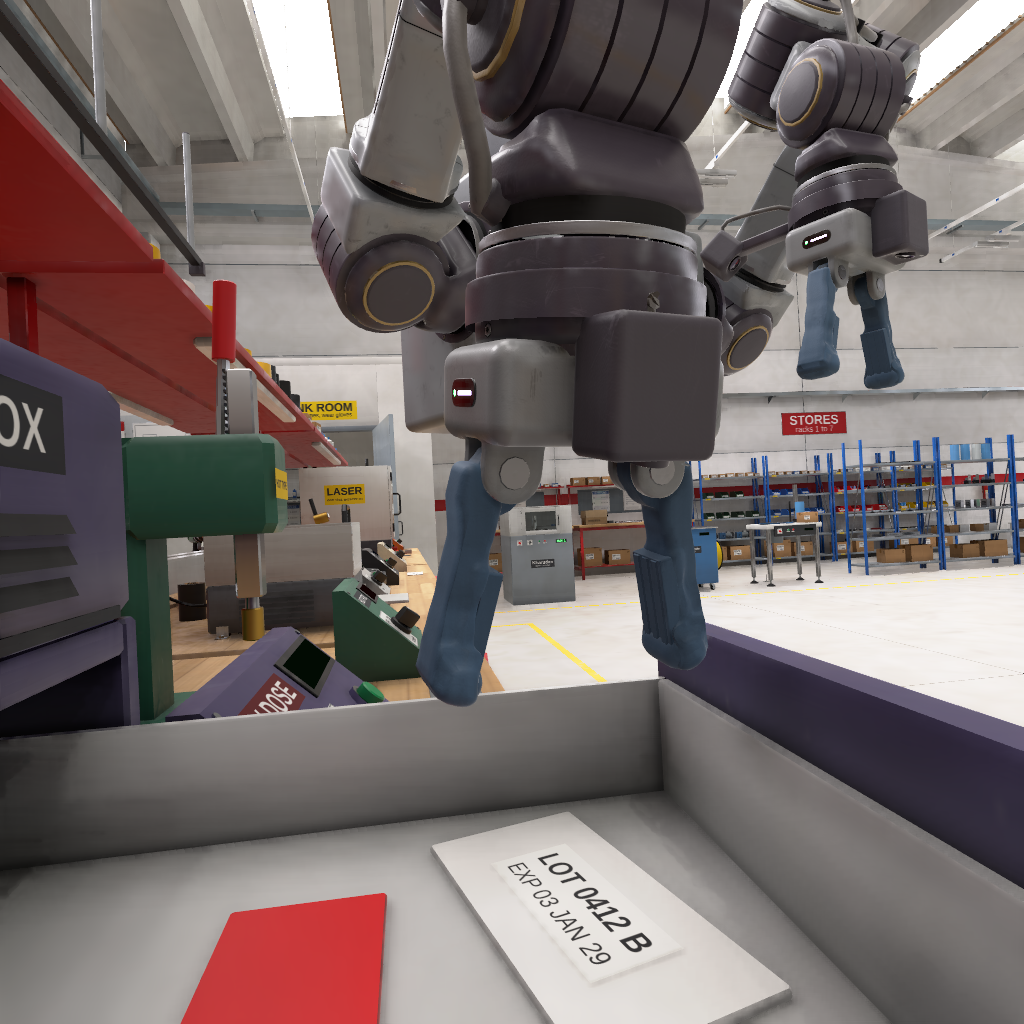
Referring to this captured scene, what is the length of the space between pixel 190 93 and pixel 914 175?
41.269 ft

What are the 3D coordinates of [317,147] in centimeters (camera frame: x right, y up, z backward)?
(-323.0, 605.2, -1130.4)

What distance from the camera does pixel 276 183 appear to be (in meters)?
10.948

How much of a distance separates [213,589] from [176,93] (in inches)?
446.23

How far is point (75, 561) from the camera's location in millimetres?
242

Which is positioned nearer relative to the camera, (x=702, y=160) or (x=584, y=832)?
(x=584, y=832)

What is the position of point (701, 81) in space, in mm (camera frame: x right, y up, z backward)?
(50, 113, -179)

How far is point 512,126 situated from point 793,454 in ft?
44.285

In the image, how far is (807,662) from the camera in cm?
21.7

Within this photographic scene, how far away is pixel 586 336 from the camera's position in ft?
0.556

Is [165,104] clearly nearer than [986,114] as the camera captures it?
Yes

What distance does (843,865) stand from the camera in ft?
0.584

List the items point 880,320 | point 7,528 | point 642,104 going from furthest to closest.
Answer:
point 880,320 > point 7,528 > point 642,104

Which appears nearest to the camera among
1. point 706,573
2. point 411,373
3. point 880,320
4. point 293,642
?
point 880,320

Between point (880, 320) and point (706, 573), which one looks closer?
point (880, 320)

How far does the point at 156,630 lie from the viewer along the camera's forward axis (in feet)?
2.239

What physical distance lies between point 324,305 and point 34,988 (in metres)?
12.022

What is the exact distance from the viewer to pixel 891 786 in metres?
0.169

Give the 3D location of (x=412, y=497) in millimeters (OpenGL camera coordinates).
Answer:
(-1069, 156, -7311)

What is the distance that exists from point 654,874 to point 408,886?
0.280 ft

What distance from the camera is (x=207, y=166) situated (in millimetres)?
10716

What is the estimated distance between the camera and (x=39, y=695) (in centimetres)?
28.2

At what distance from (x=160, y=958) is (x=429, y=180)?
1.482 feet
